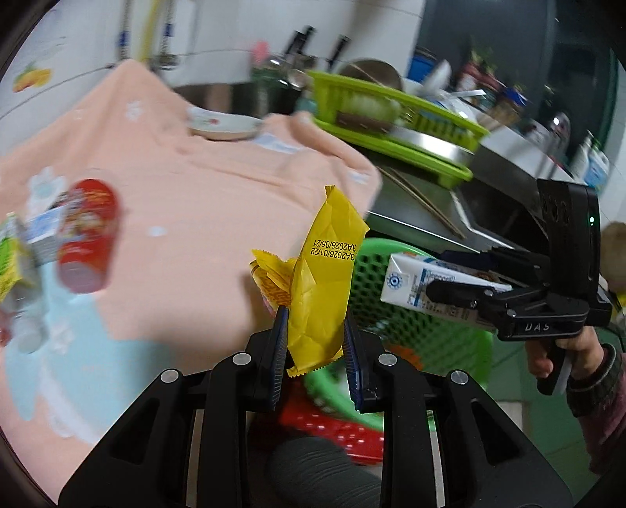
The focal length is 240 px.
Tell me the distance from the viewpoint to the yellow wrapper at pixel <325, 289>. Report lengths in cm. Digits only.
11.5

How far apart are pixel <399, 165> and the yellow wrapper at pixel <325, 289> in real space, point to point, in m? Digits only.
0.514

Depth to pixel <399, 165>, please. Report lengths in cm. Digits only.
53.1

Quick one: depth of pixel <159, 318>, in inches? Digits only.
6.6

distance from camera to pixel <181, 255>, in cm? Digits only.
21.9

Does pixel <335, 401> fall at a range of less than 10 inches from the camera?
Yes

